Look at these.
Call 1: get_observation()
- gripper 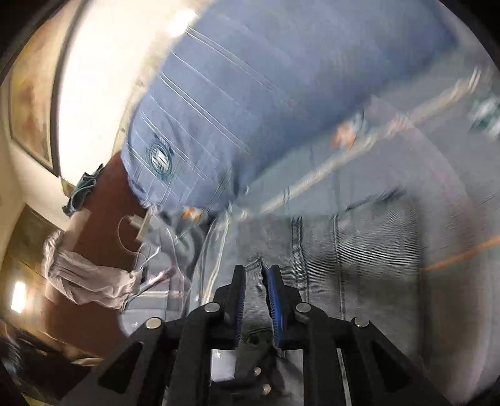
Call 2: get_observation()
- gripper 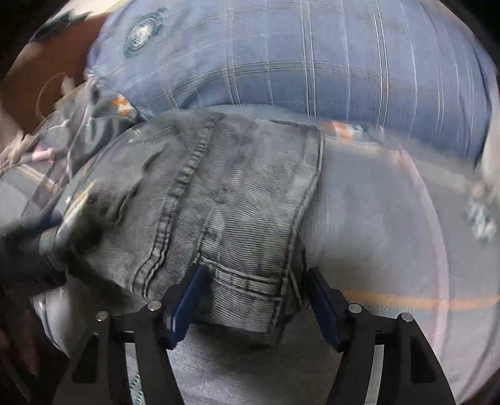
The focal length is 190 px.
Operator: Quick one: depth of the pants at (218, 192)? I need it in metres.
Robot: Its depth is about 0.124 metres.
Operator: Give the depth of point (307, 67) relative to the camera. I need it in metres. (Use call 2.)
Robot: The camera is 0.214 metres from point (307, 67).
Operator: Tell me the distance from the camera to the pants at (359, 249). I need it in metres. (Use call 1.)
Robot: I'd say 0.156 metres.
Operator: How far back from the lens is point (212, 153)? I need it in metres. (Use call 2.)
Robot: It's roughly 0.146 metres from the lens.
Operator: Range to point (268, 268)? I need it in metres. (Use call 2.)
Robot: 0.093 metres from the camera.
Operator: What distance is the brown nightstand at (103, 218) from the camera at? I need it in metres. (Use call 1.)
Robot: Looks like 0.561 metres.
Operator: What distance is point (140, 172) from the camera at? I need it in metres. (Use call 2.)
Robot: Its depth is about 0.141 metres.
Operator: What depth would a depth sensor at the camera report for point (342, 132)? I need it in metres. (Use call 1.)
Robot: It's 0.283 metres away.
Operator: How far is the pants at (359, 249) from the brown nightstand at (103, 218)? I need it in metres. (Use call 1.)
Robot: About 0.774 metres apart.
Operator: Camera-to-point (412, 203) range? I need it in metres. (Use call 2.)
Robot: 0.137 metres from the camera.
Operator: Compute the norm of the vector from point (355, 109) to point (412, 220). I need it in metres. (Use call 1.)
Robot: I'd say 0.224 metres.
